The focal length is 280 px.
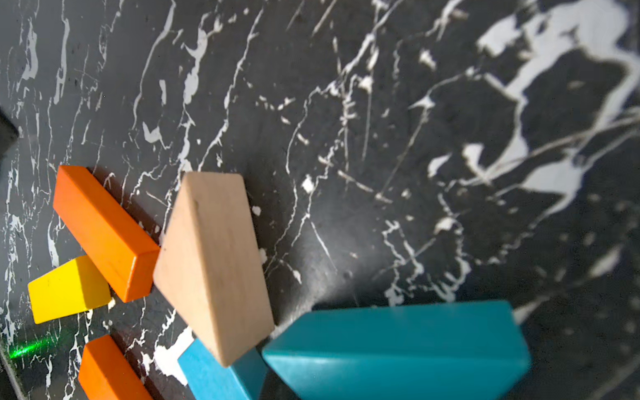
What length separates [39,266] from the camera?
0.20 metres

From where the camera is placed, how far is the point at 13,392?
0.810 ft

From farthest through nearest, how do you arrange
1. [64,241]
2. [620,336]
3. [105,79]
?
[64,241] → [105,79] → [620,336]

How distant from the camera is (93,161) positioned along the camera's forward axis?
0.16 meters

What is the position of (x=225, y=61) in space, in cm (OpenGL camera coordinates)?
(-3.9, 5.2, -11.1)

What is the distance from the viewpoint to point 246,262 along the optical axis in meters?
0.10

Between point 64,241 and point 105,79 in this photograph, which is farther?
point 64,241

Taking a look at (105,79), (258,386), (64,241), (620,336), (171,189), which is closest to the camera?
(620,336)

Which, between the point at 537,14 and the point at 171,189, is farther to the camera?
the point at 171,189

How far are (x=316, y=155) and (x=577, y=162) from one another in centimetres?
6.5

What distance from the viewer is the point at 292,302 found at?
101 millimetres

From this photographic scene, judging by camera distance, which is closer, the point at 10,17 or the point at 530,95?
the point at 530,95

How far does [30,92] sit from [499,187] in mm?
304

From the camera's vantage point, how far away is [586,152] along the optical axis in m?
0.07

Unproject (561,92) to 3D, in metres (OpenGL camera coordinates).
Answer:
(0.054, 0.022, -0.070)

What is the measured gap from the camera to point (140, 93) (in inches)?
5.33

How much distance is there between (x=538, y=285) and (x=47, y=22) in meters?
0.29

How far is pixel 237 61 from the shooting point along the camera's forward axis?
0.356 ft

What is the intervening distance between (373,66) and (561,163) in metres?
0.05

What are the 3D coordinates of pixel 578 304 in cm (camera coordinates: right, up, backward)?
(5.9, -2.3, -7.0)

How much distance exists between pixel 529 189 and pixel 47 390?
35.7cm

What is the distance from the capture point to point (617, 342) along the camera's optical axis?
0.221ft

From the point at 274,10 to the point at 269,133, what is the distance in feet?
0.13
